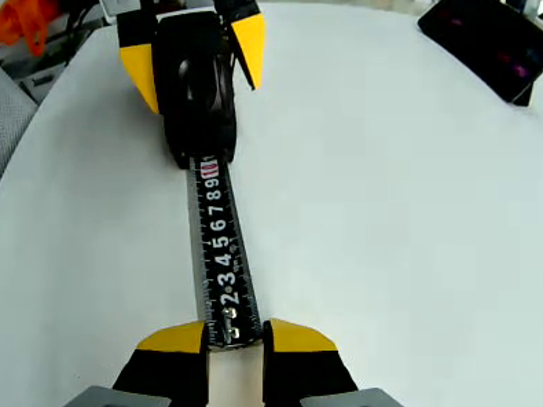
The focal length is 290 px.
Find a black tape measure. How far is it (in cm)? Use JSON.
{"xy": [228, 296], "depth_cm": 12.5}
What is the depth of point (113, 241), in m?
0.16
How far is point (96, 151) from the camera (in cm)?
21.4
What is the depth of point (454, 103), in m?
0.23
